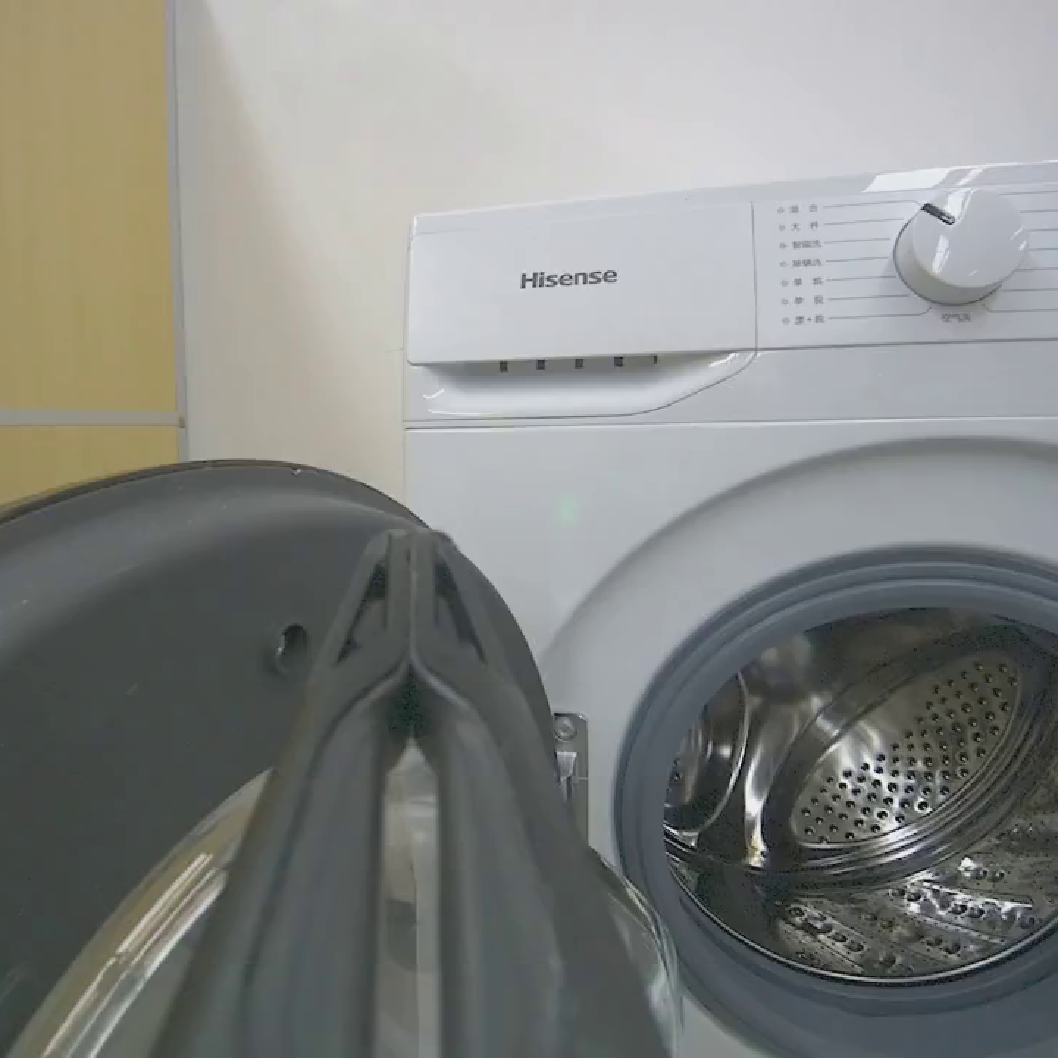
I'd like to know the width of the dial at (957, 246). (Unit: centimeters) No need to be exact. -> Something like 6 centimeters.
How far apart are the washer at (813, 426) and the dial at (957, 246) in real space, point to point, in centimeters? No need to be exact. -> Around 12 centimeters.
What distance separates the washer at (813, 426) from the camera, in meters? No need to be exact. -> That's 0.39 meters.
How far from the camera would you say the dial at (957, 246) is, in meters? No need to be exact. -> Somewhere near 0.36 meters.
